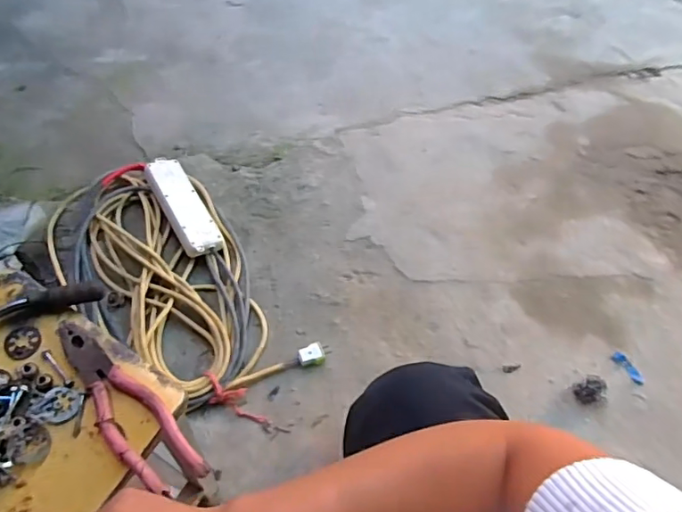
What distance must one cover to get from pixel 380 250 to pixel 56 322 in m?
0.716

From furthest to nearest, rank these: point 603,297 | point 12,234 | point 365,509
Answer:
point 603,297
point 12,234
point 365,509

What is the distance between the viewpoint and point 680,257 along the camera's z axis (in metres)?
1.147

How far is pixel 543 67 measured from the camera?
1509mm

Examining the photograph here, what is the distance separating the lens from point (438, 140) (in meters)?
1.262

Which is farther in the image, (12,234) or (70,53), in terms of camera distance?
(70,53)

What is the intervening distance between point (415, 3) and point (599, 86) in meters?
0.550

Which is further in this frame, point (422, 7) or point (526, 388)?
point (422, 7)

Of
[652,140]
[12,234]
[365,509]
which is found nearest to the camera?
[365,509]

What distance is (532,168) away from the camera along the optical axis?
47.75 inches

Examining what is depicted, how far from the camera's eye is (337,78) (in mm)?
1349

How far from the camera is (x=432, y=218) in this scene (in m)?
1.118

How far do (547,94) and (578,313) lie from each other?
2.025 ft

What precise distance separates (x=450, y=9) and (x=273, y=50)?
534 mm

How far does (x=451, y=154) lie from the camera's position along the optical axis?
1232 mm

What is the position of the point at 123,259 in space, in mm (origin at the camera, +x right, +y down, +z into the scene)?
(-423, 6, 1021)

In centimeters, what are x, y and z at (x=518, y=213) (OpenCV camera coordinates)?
(36.9, -8.9, 115.3)

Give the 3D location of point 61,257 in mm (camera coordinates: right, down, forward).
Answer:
(-527, 2, 981)

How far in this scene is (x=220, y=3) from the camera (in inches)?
60.17

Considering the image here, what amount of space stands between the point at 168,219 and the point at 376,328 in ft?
1.499

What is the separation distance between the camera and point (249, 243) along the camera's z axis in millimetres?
1079

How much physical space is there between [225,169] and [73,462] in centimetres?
81.1

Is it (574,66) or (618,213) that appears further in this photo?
(574,66)
